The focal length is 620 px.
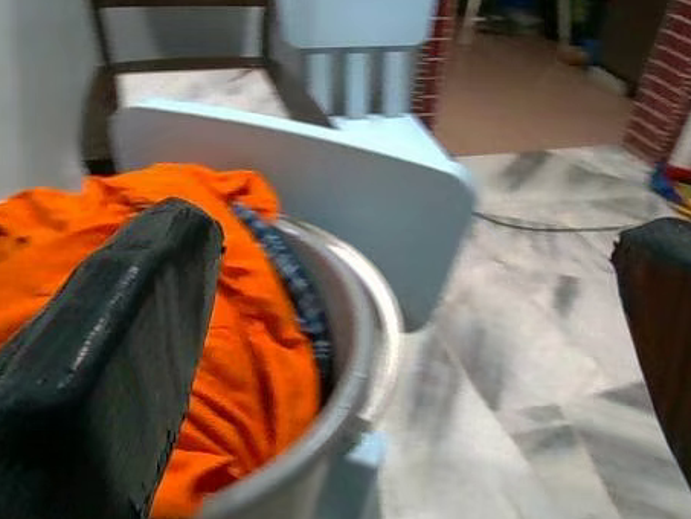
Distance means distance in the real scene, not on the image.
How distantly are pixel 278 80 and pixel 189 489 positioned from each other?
3.258 feet

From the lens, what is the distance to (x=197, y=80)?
3.864 feet

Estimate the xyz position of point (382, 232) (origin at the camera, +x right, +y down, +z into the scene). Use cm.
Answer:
(3.6, -2.7, 60.3)

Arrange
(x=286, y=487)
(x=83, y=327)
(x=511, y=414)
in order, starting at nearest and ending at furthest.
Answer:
(x=83, y=327) → (x=286, y=487) → (x=511, y=414)

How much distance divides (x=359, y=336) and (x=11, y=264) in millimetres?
247

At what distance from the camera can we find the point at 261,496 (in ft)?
1.136

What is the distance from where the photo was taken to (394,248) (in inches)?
23.85

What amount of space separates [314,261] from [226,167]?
0.489ft

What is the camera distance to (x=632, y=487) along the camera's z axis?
1.038 metres

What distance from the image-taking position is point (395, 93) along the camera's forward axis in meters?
1.447

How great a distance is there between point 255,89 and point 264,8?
214 mm

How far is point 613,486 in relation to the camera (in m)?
1.036

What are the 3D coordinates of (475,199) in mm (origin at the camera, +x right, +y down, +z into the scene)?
(119, -56, 563)

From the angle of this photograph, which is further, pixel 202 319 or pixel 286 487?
pixel 286 487

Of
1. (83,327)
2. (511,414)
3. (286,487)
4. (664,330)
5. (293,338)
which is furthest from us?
(511,414)

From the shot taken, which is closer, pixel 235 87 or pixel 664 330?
pixel 664 330

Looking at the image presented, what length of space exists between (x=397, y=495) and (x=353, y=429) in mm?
665

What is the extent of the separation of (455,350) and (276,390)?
853 mm

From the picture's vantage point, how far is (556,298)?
1.410m

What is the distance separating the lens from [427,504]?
991 mm

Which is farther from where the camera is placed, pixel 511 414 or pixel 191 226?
pixel 511 414

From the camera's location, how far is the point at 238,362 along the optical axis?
445mm

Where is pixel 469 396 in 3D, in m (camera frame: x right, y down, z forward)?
(0.233, 0.256, 1.171)
